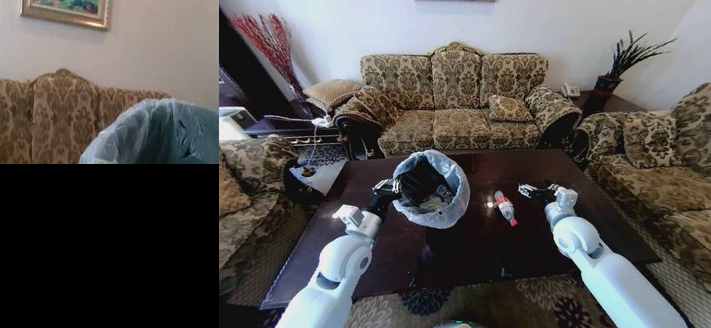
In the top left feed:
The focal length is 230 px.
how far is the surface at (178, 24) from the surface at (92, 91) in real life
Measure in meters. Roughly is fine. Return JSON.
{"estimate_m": 1.20}
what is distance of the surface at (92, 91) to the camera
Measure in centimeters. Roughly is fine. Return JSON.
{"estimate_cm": 189}
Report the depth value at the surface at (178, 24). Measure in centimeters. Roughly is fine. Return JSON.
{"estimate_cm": 256}
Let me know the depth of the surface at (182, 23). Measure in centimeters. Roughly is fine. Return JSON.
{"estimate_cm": 258}
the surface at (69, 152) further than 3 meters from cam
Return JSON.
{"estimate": false}
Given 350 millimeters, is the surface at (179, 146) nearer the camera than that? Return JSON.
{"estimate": true}
